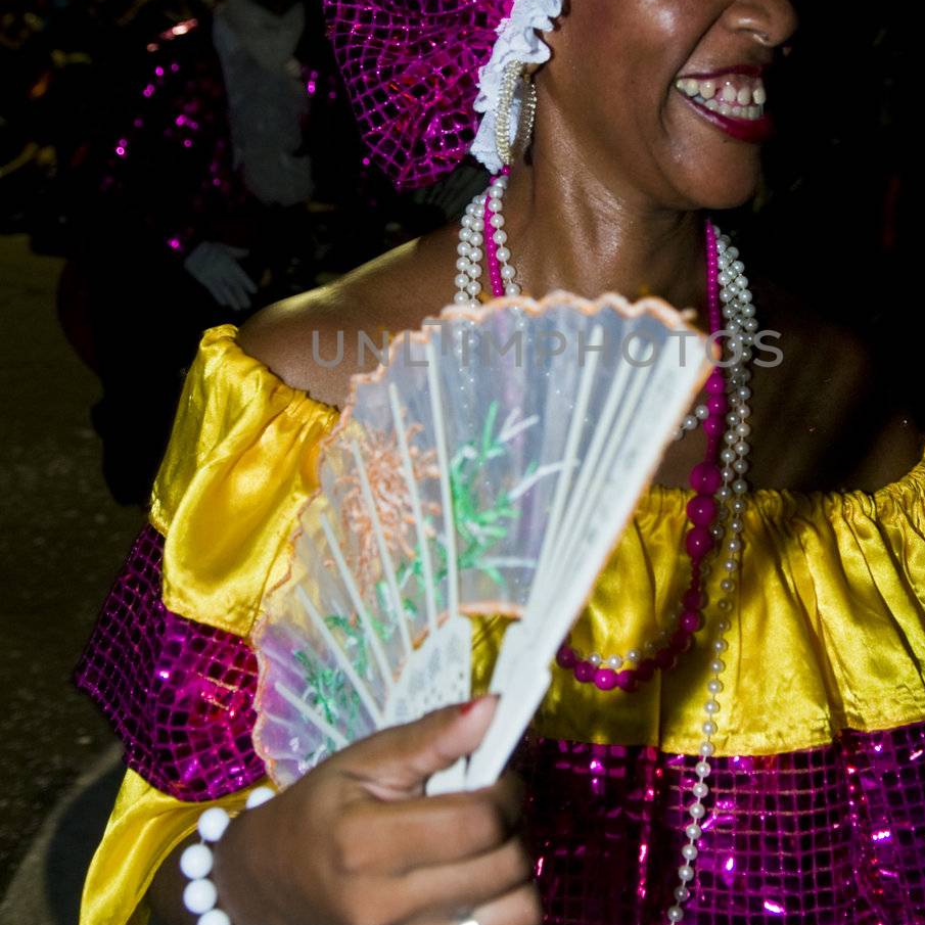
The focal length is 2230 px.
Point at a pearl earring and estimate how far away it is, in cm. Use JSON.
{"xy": [522, 113], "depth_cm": 125.8}
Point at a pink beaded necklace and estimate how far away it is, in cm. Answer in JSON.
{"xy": [694, 509], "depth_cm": 117.3}
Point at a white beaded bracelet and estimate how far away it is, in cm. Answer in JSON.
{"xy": [221, 921], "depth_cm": 96.1}
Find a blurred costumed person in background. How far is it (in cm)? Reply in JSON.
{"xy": [201, 182], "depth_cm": 267.6}
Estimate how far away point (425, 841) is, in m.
0.863
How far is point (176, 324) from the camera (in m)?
2.630
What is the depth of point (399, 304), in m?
1.239
